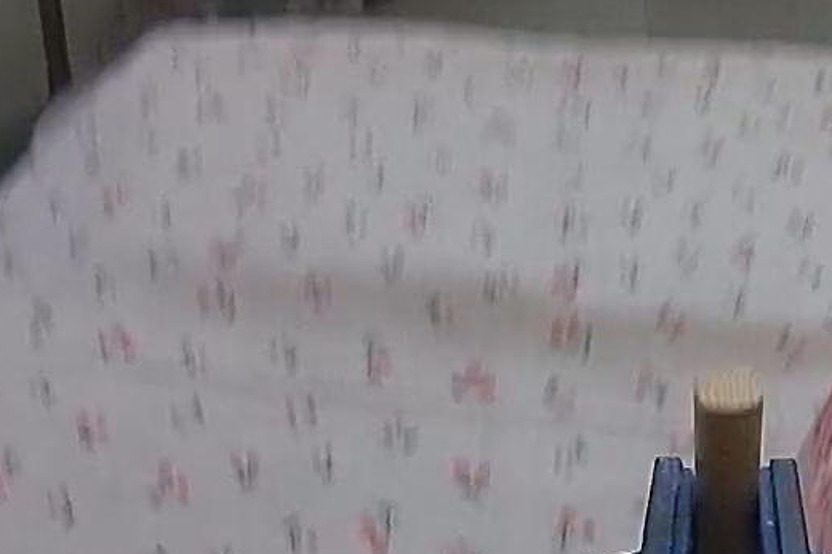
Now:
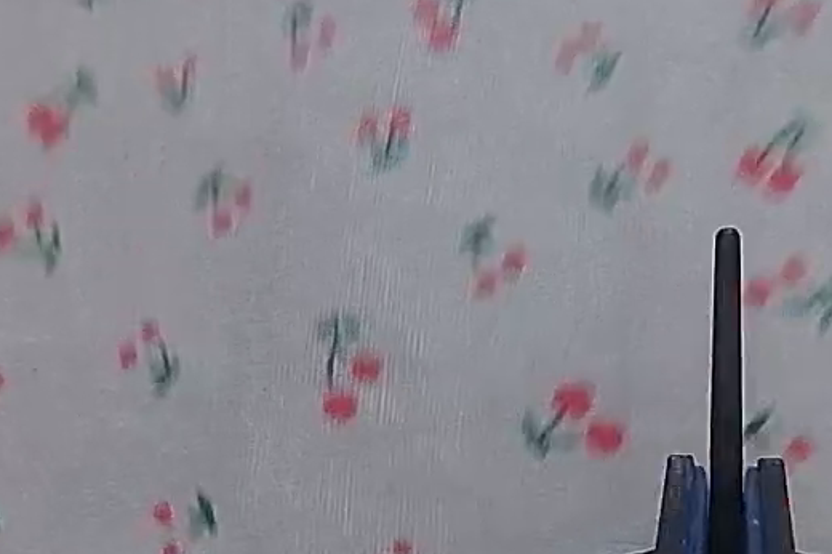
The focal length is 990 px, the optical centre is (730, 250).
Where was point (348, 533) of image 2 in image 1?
out of view
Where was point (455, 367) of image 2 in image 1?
out of view
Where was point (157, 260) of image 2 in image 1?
out of view
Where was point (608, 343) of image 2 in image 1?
out of view
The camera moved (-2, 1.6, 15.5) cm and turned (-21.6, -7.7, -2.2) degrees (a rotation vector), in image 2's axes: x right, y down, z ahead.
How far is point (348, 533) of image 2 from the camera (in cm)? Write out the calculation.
Same point in image 1: out of view, so can't triangulate
Depth by eye ≈ 14.7 cm
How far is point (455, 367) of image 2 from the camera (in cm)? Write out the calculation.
Same point in image 1: out of view, so can't triangulate
Depth by eye ≈ 16.2 cm
